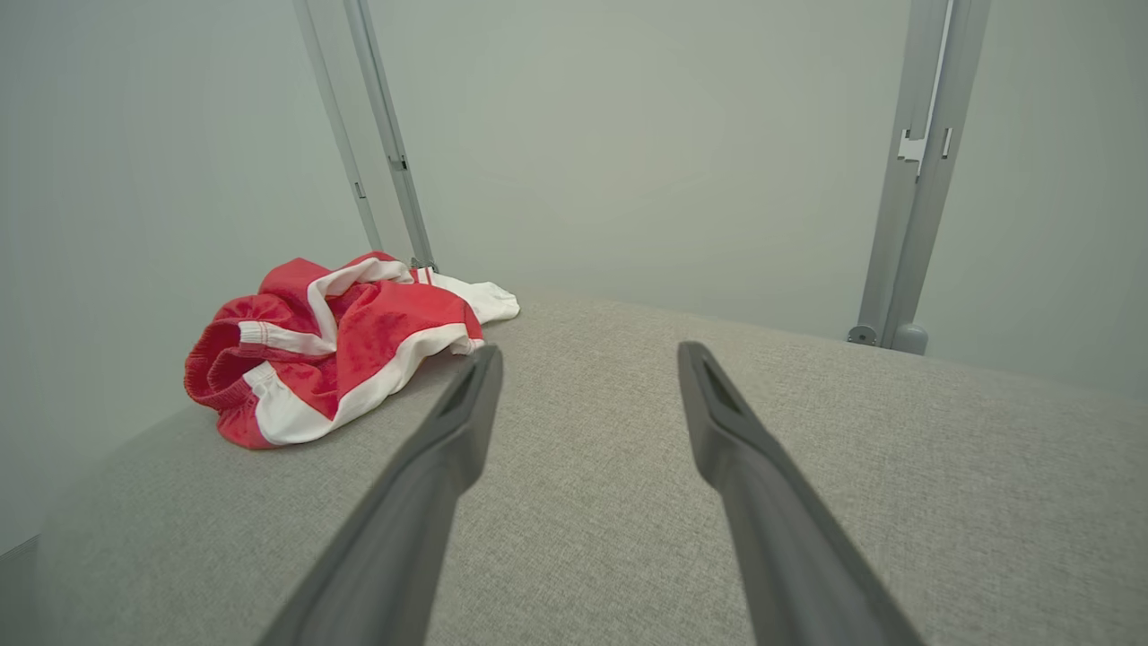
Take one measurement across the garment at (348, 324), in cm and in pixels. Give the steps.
Actual size ≈ 25.6 cm
Opposite edges: (206, 405), (438, 273)
Size in the image = √((438 - 206)² + (405 - 273)²) = 267 px
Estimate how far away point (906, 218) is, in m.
0.567
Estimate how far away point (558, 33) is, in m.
0.729
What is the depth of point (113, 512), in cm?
31.2
